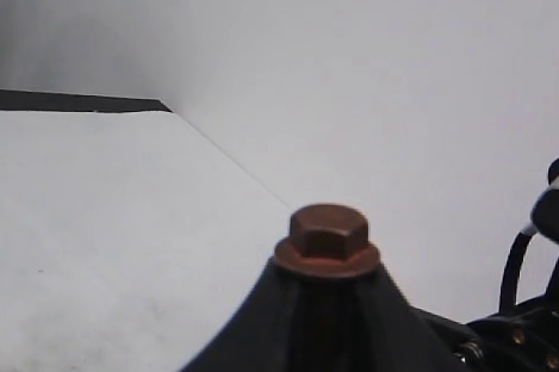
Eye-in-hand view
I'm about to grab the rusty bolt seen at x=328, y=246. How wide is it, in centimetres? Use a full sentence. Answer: To grasp the rusty bolt seen at x=328, y=246, the gripper must open about 1.6 centimetres.
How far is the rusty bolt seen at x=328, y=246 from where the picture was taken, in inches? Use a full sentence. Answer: From the viewpoint of this photo, the rusty bolt seen at x=328, y=246 is 4.1 inches away.
